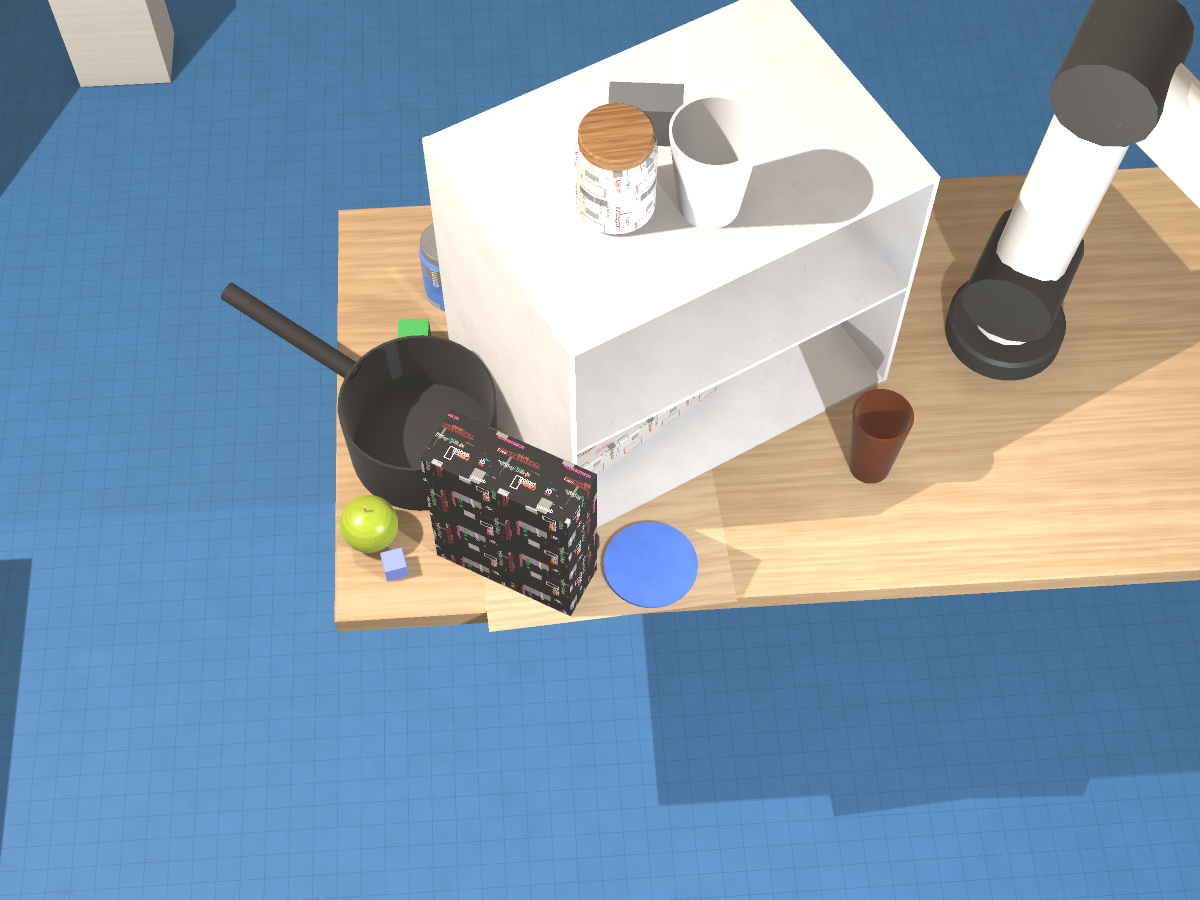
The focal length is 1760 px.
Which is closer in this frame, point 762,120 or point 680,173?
point 680,173

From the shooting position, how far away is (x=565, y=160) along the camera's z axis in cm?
170.2

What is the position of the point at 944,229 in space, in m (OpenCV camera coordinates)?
(0.415, -0.265, 2.116)

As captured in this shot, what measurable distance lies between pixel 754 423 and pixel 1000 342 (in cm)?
29.5

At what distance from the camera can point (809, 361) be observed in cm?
201.4

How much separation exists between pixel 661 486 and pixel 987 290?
41.2 centimetres

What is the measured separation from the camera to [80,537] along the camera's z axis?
2619 millimetres

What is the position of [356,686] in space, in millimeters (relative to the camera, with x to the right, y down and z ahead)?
(-347, 337, 2501)

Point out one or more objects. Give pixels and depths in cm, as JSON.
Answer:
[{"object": "coaster", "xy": [650, 564], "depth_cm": 188.7}]

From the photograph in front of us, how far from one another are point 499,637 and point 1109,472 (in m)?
0.956

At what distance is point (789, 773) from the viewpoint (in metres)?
2.437

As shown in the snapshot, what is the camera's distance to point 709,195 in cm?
160.6

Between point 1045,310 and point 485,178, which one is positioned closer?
point 485,178

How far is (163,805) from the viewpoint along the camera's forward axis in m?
2.414

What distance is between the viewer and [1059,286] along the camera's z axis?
1896 millimetres

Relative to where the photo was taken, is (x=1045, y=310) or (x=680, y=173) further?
(x=1045, y=310)

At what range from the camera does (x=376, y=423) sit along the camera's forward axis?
1.975 metres

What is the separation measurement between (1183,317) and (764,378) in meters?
0.502
